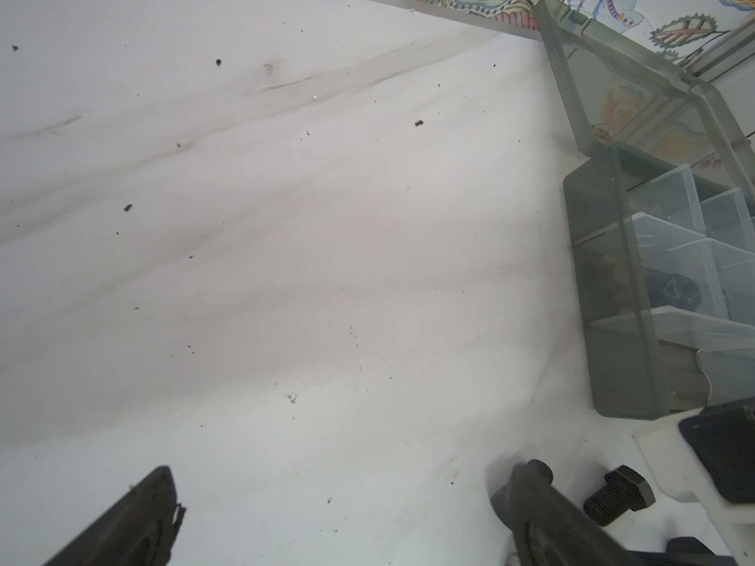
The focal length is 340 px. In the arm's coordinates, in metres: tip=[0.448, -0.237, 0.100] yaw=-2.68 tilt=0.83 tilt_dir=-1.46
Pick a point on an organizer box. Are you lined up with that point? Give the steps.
Organizer box: pixel (623, 313)
Spot straight below the gripper: (285, 450)
Error right in the picture ≈ 0.224 m
Error up in the picture ≈ 0.076 m
Picture right, in the arm's axes = (cos(yaw), sin(yaw)) = (cos(-2.68), sin(-2.68)) = (-0.895, -0.445)
Picture up, in the arm's axes = (-sin(yaw), cos(yaw)) = (0.445, -0.895)
Move = error right * picture right + error up * picture up = 0.224 * (-0.895, -0.445) + 0.076 * (0.445, -0.895) = (-0.167, -0.168) m
Goal = tip + move = (0.448, -0.237) + (-0.167, -0.168) = (0.281, -0.405) m
Distance to move = sqrt((-0.167)^2 + (-0.168)^2) = 0.237 m
Lined up (within 0.02 m)? 0.237 >= 0.02, so no
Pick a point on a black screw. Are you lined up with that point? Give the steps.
Black screw: pixel (618, 494)
Spot straight below the gripper: (285, 450)
Error right in the picture ≈ 0.215 m
Error up in the picture ≈ -0.033 m
Picture right, in the arm's axes = (cos(yaw), sin(yaw)) = (cos(-2.68), sin(-2.68)) = (-0.895, -0.445)
Picture up, in the arm's axes = (-sin(yaw), cos(yaw)) = (0.445, -0.895)
Move = error right * picture right + error up * picture up = 0.215 * (-0.895, -0.445) + (-0.033) * (0.445, -0.895) = (-0.207, -0.066) m
Goal = tip + move = (0.448, -0.237) + (-0.207, -0.066) = (0.241, -0.303) m
Distance to move = sqrt((-0.207)^2 + (-0.066)^2) = 0.217 m
Lined up (within 0.02 m)? 0.217 >= 0.02, so no
